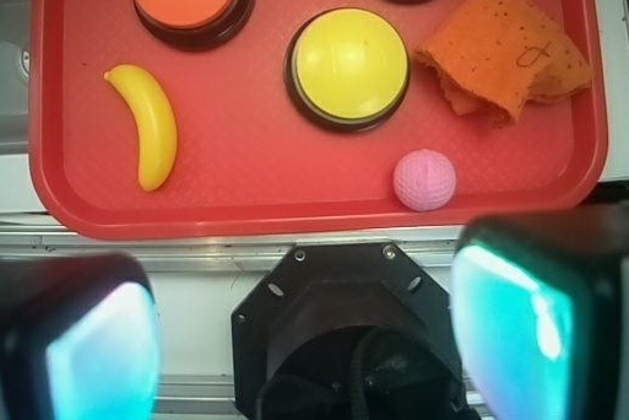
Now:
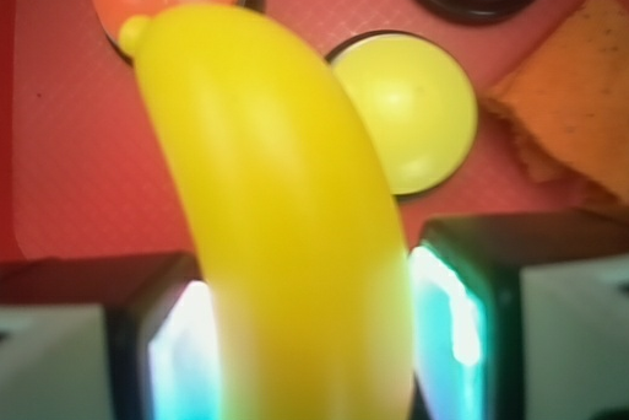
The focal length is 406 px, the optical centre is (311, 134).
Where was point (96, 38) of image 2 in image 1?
[129, 20]
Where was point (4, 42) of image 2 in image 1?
[56, 24]
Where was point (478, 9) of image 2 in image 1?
out of view
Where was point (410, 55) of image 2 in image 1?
[359, 22]
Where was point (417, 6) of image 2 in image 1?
out of view
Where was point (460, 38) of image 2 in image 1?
[399, 14]
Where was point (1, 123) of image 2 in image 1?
[55, 85]
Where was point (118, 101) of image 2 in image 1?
[147, 66]
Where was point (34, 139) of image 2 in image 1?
[81, 97]
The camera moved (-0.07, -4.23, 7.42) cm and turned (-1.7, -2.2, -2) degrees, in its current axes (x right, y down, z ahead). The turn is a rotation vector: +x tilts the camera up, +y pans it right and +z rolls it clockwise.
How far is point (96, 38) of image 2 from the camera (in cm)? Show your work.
Same point in image 1: (129, 20)
Lens distortion: small
Without the rotation = (129, 20) rotated by (1.7, 2.2, 2) degrees = (150, 3)
Disparity in x = 150 - 96 = 54 px
Pixels from centre = 150 - 311 = -161 px
Depth = (focal length * move right - pixels from centre * move ahead) / disparity = (406 * (-0.07) - (-161) * 7.42) / 54 = (-28.42 - (-1194.62)) / 54 = 1166.2 / 54 = 21.6 cm
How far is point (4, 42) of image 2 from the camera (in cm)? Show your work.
Same point in image 1: (56, 24)
Lens distortion: too large to triangulate
Estimated depth ≈ 20.9 cm
